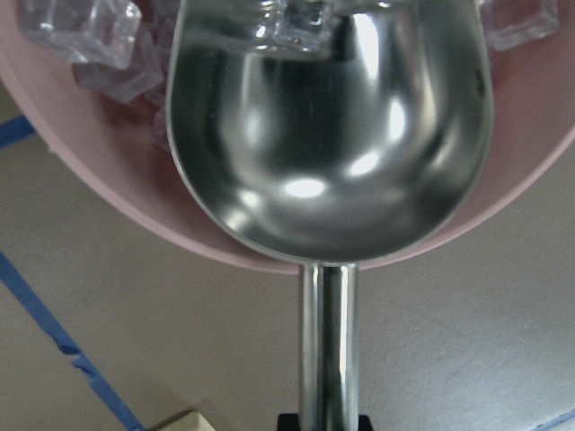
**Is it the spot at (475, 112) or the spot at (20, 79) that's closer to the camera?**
spot at (20, 79)

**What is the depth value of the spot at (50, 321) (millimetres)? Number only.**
239

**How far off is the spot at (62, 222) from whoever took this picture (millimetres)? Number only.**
219

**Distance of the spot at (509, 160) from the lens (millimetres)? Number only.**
159

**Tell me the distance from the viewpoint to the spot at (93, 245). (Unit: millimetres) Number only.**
227

